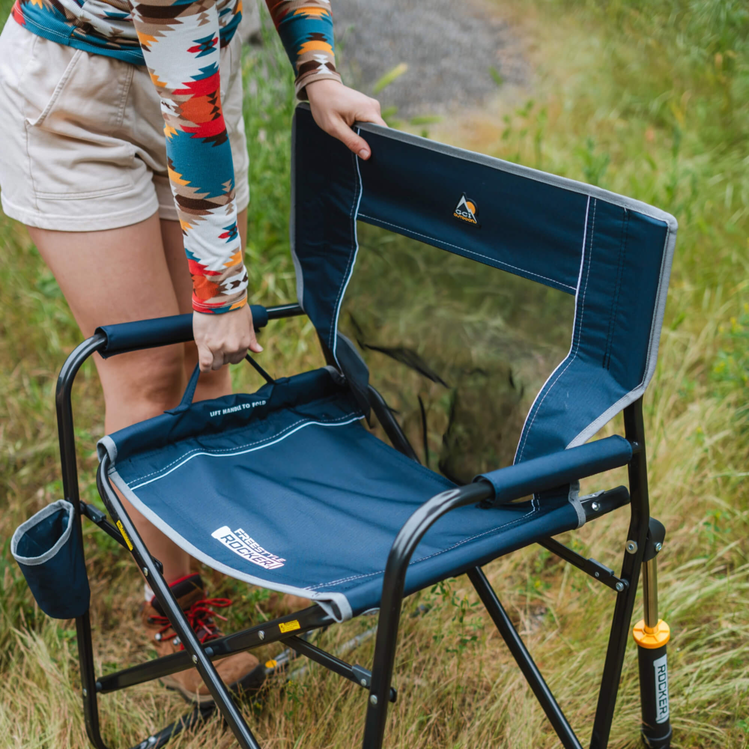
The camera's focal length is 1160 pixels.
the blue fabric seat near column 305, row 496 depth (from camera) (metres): 1.53
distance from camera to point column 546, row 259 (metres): 1.43
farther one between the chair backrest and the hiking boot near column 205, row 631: hiking boot
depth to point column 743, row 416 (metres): 2.10
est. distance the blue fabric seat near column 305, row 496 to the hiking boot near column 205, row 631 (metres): 0.34
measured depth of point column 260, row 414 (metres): 1.67
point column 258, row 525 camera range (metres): 1.47
